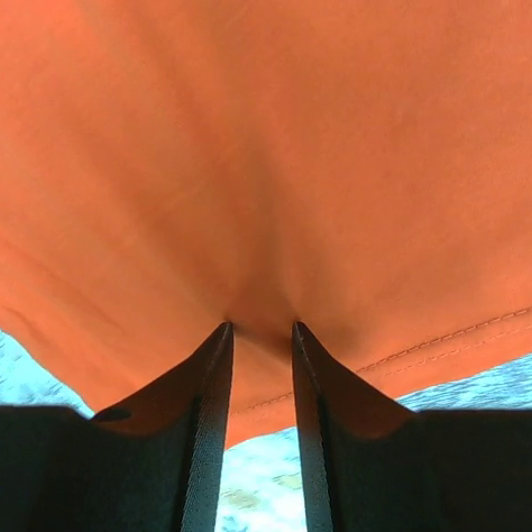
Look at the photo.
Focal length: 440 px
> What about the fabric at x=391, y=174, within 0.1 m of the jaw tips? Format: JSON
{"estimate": true}
